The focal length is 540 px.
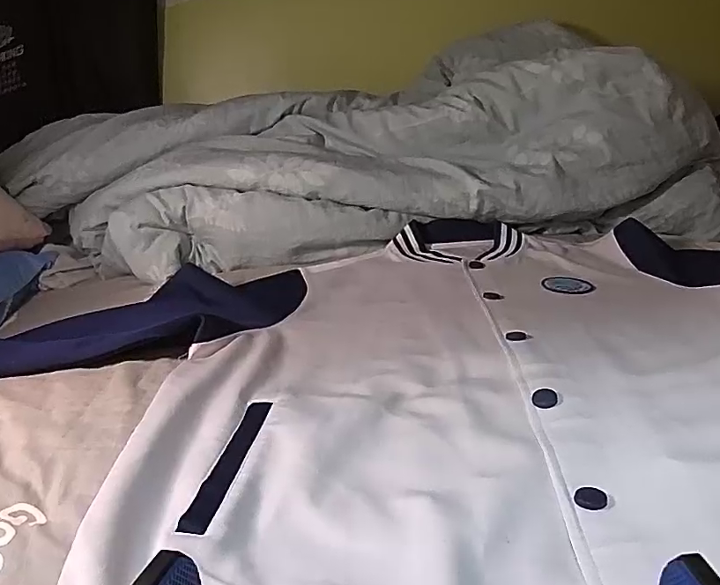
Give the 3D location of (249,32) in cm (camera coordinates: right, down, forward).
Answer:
(-25.0, -57.8, 108.0)

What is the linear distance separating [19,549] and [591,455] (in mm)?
343

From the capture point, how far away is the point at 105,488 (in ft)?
0.92

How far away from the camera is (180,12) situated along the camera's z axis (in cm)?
106.3

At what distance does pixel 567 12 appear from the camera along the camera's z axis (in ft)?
3.45

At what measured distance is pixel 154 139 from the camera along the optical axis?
86.2cm

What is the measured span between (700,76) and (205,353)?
1.28 m

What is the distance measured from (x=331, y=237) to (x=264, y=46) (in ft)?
1.95

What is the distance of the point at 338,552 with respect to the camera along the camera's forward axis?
0.770ft

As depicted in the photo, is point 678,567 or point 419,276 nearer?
point 678,567

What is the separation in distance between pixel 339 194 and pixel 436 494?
0.56 m

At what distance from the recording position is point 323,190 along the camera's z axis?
0.76 meters

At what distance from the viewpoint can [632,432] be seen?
294 millimetres

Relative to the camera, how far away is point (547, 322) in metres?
0.48

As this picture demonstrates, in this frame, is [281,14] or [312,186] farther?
[281,14]

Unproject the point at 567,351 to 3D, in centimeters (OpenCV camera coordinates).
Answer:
(16.9, 4.4, 41.7)

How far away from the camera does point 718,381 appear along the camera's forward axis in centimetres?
33.4

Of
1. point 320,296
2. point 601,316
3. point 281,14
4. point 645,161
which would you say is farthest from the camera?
point 281,14

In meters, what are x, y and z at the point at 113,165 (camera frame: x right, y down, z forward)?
(-0.423, -0.233, 0.850)

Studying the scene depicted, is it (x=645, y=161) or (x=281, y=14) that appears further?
(x=281, y=14)

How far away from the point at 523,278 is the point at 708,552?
445 mm

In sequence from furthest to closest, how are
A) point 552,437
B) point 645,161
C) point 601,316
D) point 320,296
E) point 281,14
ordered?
point 281,14
point 645,161
point 320,296
point 601,316
point 552,437

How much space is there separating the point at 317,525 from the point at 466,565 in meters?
0.08
